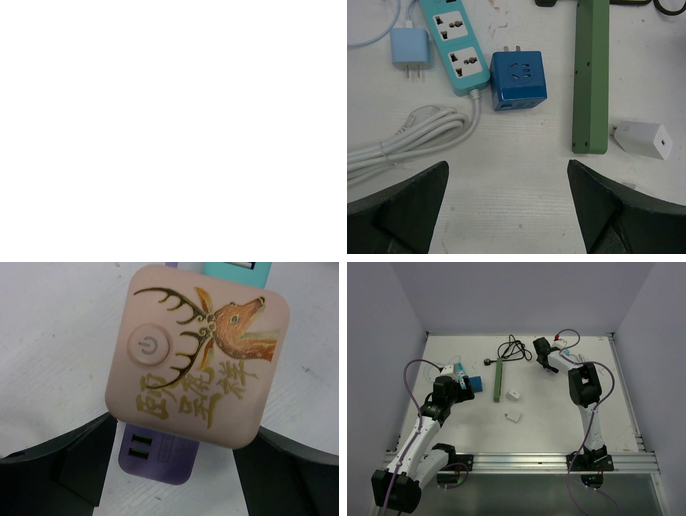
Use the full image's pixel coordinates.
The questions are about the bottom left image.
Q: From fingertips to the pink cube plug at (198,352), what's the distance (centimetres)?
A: 8.8 centimeters
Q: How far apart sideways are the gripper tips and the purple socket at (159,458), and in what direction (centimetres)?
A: left 0.8 centimeters
